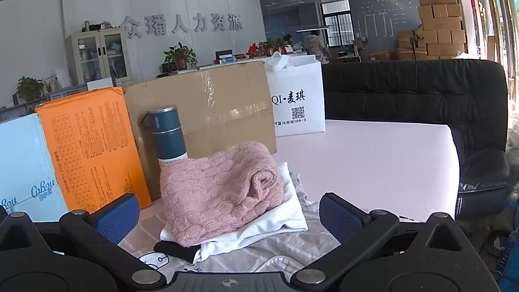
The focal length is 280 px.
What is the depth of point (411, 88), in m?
1.490
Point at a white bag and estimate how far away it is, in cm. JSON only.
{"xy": [298, 100], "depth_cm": 92.3}
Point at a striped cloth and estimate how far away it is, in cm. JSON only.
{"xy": [285, 249], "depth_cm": 37.4}
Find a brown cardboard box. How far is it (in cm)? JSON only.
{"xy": [207, 111], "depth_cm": 71.4}
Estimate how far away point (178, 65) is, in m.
3.202
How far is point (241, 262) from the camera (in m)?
0.387
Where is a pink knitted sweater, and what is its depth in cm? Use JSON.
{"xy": [221, 193], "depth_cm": 45.7}
